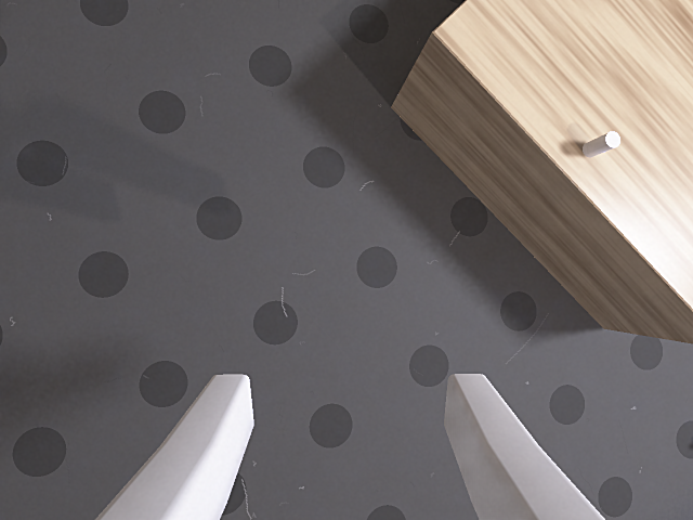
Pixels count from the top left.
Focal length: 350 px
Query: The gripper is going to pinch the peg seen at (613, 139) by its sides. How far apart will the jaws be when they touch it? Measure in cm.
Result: 0.6
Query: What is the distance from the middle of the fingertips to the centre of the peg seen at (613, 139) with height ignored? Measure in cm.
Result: 12.3
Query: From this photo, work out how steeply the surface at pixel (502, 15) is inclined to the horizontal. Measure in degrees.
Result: 0
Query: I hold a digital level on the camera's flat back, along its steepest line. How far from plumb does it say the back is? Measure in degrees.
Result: 82
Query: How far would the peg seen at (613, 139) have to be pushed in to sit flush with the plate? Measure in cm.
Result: 1.0
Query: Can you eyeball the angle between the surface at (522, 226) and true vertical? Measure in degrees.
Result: 0
